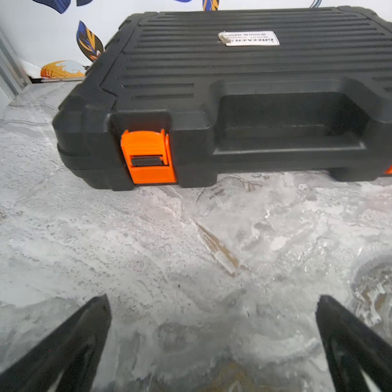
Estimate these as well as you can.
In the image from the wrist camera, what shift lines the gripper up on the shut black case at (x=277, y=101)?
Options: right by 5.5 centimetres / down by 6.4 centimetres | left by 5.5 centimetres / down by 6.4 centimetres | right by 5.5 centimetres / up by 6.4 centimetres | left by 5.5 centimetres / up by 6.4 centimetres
right by 5.5 centimetres / up by 6.4 centimetres
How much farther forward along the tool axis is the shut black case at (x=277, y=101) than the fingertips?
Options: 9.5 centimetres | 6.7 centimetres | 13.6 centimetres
13.6 centimetres
